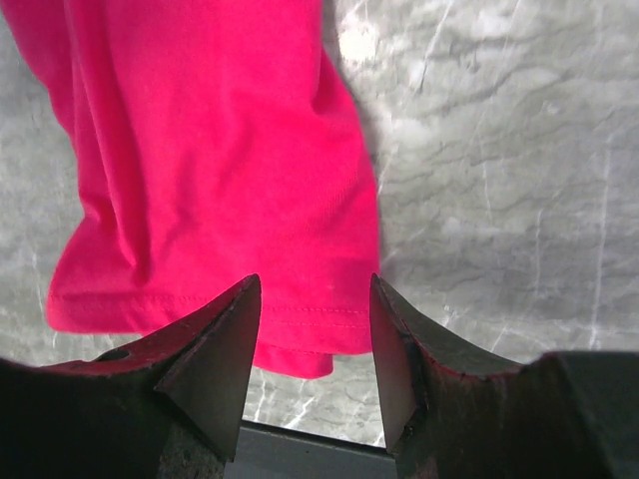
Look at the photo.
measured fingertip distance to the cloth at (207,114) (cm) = 8.8
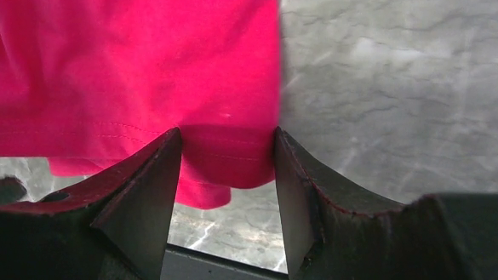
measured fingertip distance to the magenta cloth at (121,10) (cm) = 7.2
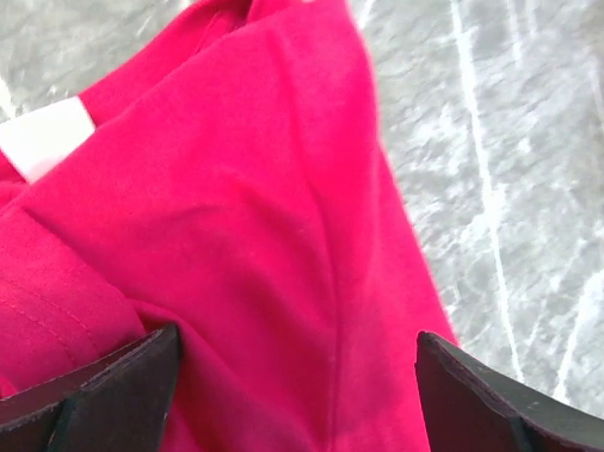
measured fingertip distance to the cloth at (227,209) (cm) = 5.0
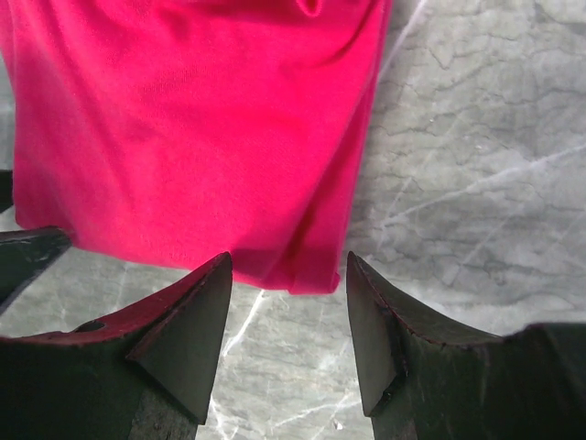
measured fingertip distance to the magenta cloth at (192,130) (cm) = 6.6
